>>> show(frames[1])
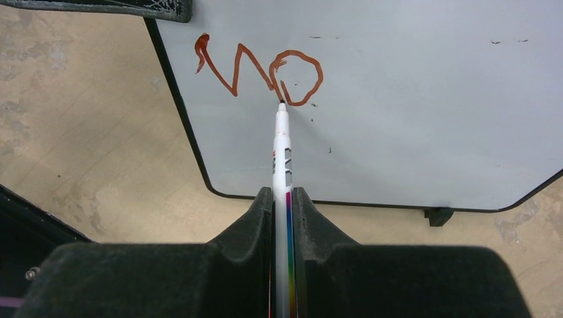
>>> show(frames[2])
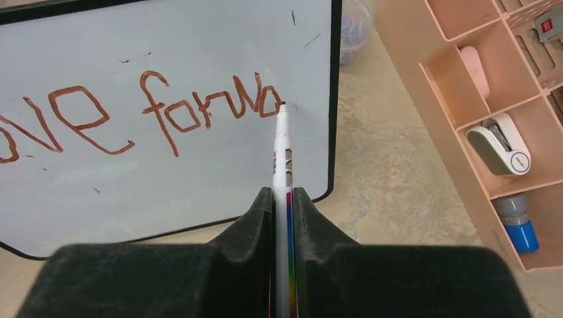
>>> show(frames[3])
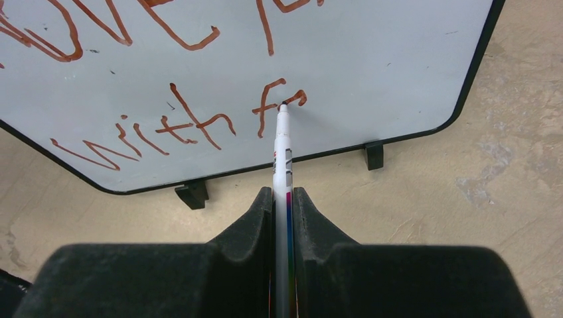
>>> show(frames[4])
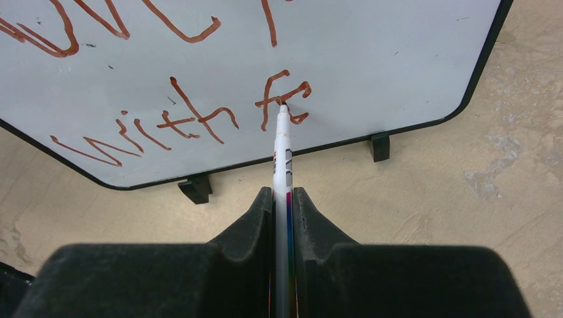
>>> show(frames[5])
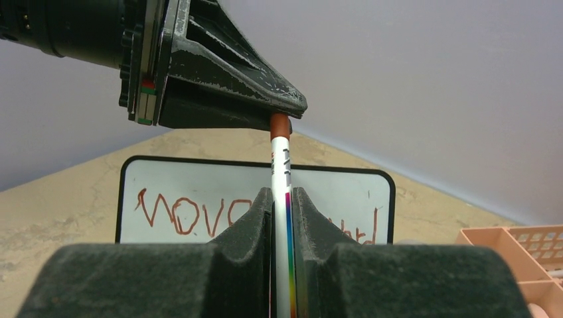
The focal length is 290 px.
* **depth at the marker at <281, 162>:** 15 centimeters
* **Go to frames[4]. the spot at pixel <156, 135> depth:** 20 centimeters
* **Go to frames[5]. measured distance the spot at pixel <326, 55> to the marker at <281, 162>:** 59 centimeters
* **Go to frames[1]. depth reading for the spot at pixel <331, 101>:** 18 centimeters
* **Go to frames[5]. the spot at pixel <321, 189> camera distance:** 30 centimeters
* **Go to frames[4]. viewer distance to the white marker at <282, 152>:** 14 centimeters
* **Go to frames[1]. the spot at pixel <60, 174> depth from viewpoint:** 30 centimeters
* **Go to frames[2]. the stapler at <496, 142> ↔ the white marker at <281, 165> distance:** 27 centimeters
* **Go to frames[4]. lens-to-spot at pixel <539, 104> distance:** 24 centimeters
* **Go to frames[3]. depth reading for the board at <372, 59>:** 17 centimeters
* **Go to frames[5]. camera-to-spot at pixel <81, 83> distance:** 61 centimeters
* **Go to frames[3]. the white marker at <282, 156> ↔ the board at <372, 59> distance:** 8 centimeters
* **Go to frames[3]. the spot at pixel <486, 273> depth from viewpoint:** 3 centimeters
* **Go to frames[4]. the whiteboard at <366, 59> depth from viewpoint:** 17 centimeters
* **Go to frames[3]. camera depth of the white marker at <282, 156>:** 15 centimeters
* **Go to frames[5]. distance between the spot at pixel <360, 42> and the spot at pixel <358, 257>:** 65 centimeters
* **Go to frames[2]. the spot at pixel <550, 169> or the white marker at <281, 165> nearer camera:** The white marker at <281, 165>
